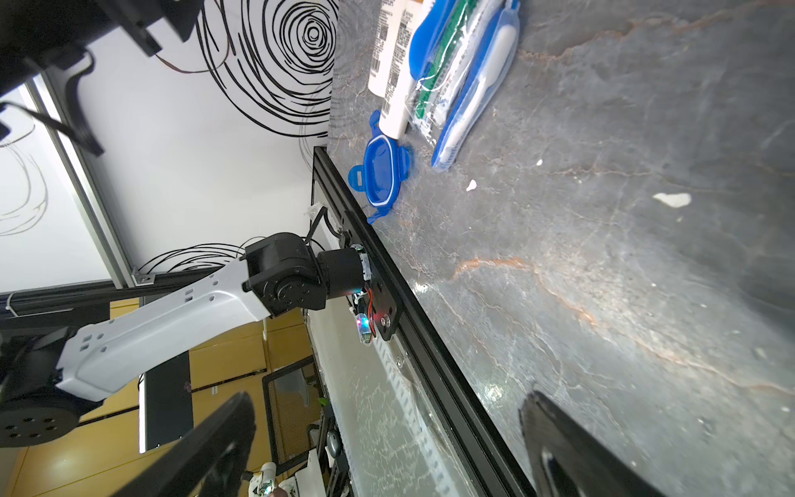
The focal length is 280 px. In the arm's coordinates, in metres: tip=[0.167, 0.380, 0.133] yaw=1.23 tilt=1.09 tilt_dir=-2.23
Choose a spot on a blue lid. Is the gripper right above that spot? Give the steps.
Blue lid: at (377, 177)
Spot straight below the gripper: (588, 326)
Error right in the picture ≈ -0.256 m
Error up in the picture ≈ 0.084 m
Picture right, in the arm's axes = (cos(yaw), sin(yaw)) = (cos(1.23), sin(1.23)) = (0.334, 0.942)
Picture up, in the arm's axes = (-sin(yaw), cos(yaw)) = (-0.942, 0.334)
Move = error right * picture right + error up * picture up = -0.256 * (0.334, 0.942) + 0.084 * (-0.942, 0.334) = (-0.165, -0.213) m
New position = tip + move = (0.167, 0.380) + (-0.165, -0.213) = (0.002, 0.167) m
Distance to move = sqrt((-0.165)^2 + (-0.213)^2) = 0.269 m
Lined up (within 0.02 m)? 0.269 >= 0.02, so no
